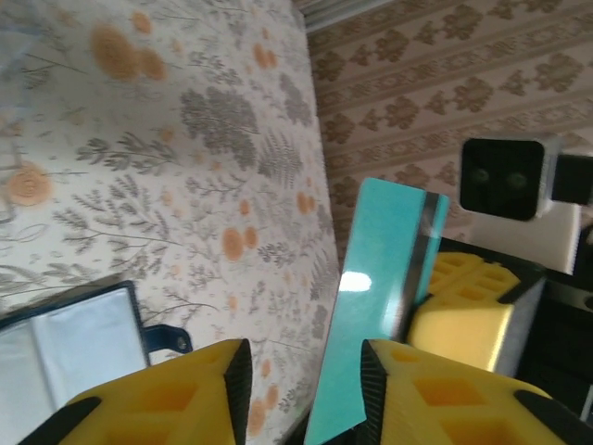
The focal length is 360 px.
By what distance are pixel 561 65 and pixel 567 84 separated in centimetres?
3.5

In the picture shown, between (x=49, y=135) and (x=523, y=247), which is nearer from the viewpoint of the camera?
(x=523, y=247)

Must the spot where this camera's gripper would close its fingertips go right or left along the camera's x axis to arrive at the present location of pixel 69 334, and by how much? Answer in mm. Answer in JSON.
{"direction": "left", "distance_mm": 152}

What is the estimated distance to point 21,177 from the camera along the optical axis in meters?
0.228

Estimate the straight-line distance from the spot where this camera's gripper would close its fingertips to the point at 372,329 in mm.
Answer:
35

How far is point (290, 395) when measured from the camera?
0.493m

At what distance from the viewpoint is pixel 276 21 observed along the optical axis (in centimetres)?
61.9

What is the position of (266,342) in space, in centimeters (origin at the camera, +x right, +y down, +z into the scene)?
(-4.2, 15.2, 45.8)

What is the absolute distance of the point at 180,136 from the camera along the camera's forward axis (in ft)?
1.201

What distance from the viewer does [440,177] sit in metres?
0.704

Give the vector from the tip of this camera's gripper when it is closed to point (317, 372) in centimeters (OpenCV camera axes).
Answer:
(2.7, 20.5, 48.4)

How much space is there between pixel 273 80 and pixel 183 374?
0.567m

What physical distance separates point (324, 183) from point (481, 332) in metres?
0.605

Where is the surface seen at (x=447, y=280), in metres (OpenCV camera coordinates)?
(0.064, 0.025, 0.154)

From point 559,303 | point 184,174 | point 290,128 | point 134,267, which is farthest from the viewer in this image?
point 290,128

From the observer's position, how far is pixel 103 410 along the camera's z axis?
0.061 meters

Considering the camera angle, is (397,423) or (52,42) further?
(52,42)

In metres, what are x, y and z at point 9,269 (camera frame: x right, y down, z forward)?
(-0.175, 0.028, 0.215)

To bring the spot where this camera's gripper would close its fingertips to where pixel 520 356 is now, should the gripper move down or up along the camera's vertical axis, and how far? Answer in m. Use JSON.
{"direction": "down", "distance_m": 0.026}

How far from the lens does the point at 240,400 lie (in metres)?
0.081

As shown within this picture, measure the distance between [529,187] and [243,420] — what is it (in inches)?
6.53

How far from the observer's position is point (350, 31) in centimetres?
77.7

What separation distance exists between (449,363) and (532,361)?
13.3 centimetres

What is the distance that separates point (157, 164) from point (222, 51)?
0.683ft

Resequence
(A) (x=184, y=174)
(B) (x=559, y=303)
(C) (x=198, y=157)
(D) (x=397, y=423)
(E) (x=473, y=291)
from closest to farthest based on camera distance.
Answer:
(D) (x=397, y=423), (E) (x=473, y=291), (B) (x=559, y=303), (A) (x=184, y=174), (C) (x=198, y=157)

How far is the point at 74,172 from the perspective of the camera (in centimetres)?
26.0

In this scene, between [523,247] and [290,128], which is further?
[290,128]
